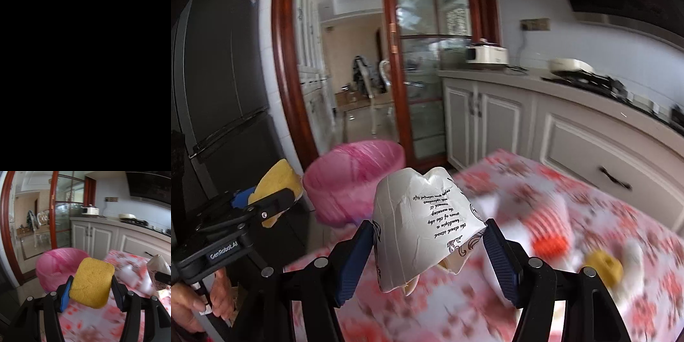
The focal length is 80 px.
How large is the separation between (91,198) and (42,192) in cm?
388.0

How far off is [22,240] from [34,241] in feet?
3.04

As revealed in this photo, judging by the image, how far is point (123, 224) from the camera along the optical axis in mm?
672

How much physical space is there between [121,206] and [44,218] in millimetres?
3041

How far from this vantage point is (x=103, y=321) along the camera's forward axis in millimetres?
187

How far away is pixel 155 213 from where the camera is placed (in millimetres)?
759

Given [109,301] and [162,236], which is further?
[162,236]

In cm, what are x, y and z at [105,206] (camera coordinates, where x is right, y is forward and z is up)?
(34.0, 130.8, 90.5)

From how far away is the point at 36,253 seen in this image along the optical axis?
186.0cm

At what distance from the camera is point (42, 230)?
224.5cm

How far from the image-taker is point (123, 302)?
0.06 meters

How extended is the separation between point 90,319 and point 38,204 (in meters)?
5.33

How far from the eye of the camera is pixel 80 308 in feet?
0.75

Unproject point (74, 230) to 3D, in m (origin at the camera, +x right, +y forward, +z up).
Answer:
(-0.162, 1.242, 0.386)

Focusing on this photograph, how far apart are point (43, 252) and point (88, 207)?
1.50 meters

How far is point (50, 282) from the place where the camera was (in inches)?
10.07

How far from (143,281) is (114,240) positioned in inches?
25.40

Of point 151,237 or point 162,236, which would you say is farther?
point 151,237

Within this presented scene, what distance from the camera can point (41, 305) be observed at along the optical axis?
64mm

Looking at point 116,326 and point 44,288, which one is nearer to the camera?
point 116,326

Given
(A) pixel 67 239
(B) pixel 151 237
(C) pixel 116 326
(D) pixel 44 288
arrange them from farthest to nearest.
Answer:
(A) pixel 67 239
(B) pixel 151 237
(D) pixel 44 288
(C) pixel 116 326

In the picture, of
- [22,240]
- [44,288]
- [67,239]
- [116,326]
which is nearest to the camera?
[116,326]

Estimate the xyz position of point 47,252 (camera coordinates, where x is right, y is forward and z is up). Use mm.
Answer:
(-191, 397, 18)
